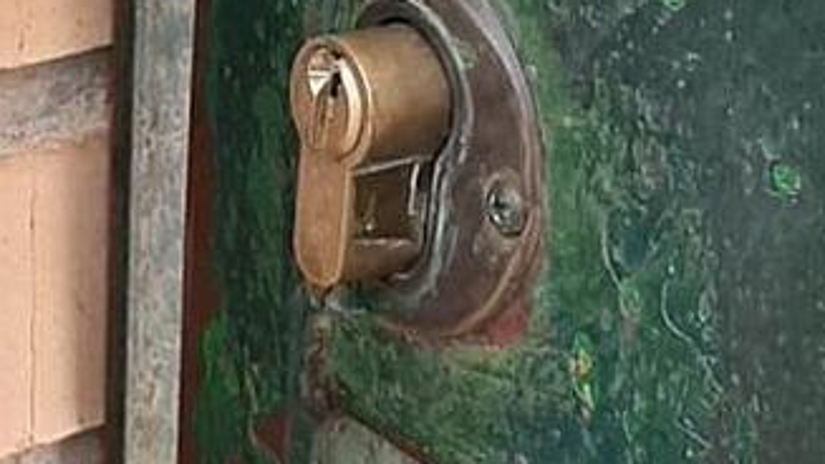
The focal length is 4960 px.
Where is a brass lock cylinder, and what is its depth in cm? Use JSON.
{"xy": [367, 152], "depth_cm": 67.1}
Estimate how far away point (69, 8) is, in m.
0.718
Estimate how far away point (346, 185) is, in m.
0.675
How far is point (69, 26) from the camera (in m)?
0.719
